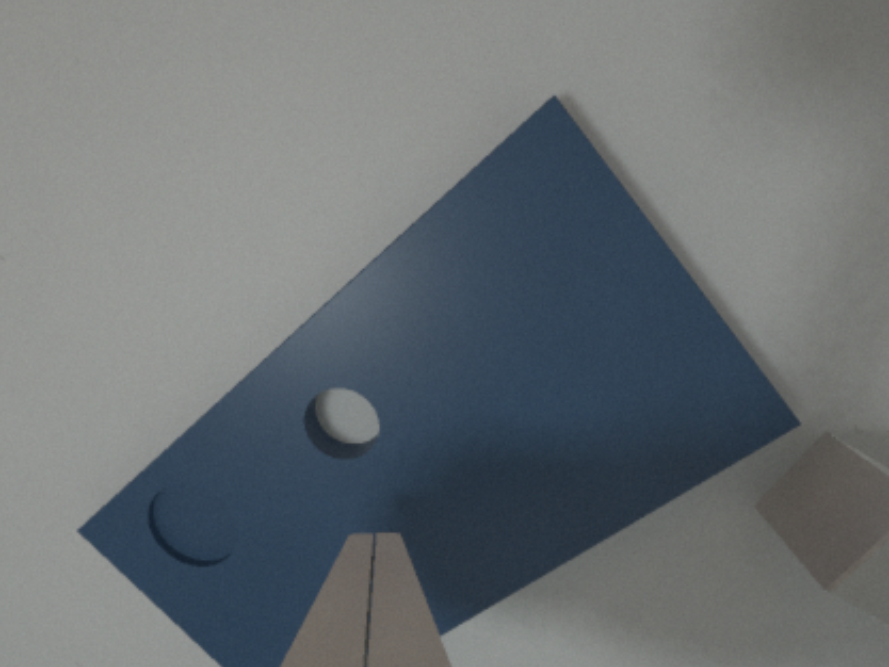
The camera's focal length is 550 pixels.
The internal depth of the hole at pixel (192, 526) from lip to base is 0.3 centimeters.
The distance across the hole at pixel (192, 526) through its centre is 3.2 centimeters.
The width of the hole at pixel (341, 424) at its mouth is 2.3 centimeters.
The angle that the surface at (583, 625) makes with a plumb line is 90 deg.
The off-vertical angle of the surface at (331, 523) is 90 deg.
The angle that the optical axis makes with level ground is 76 deg.
